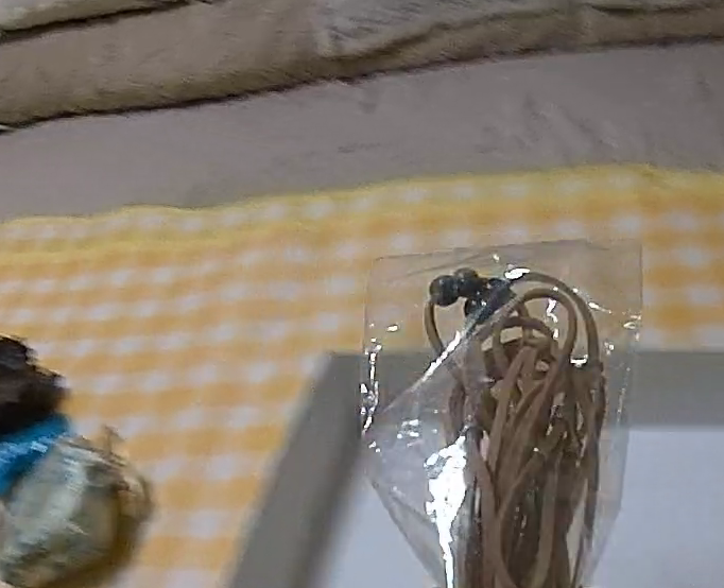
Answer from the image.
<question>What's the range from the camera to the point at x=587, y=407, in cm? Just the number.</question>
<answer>13.5</answer>
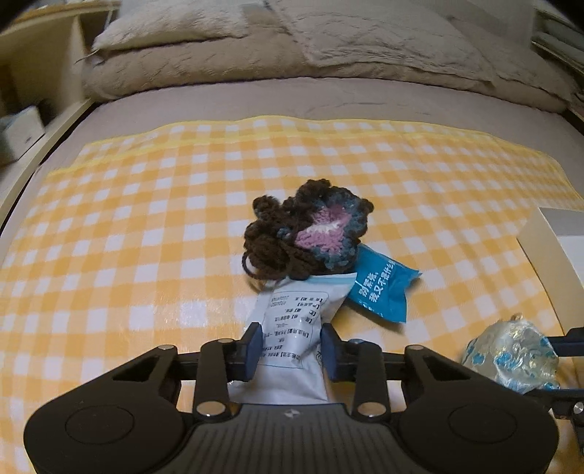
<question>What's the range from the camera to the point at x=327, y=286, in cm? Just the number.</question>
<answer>16.2</answer>
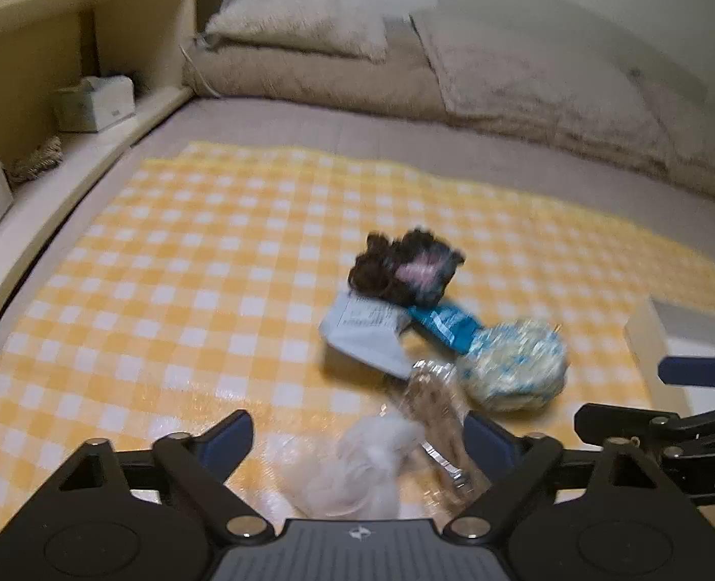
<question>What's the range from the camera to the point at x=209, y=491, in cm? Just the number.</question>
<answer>6.7</answer>
